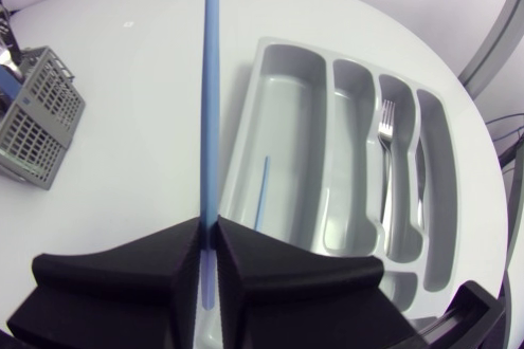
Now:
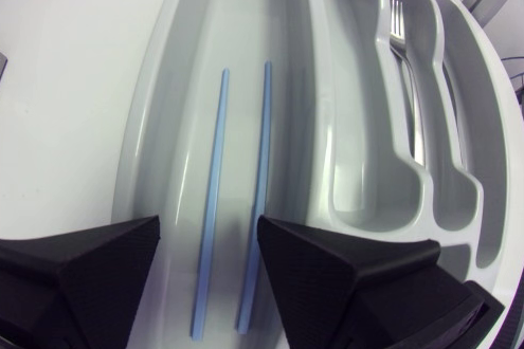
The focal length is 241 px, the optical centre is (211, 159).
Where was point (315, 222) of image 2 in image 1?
[314, 249]
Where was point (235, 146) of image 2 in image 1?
[271, 205]
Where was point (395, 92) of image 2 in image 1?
[373, 176]
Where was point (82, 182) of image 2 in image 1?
[165, 217]
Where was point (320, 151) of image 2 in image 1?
[319, 213]
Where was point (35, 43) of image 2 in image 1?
[114, 96]
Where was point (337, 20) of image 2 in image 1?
[344, 119]
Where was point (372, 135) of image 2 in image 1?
[355, 203]
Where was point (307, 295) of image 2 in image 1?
on the gripper
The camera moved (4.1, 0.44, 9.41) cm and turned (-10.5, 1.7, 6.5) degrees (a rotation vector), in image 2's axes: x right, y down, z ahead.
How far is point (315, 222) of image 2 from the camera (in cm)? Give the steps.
Match in image 1: (314, 249)
Lens distortion: too large to triangulate
Depth by eye ≈ 8.9 cm
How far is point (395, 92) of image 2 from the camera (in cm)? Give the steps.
Match in image 1: (373, 176)
Lens distortion: too large to triangulate
Depth by eye ≈ 12.1 cm
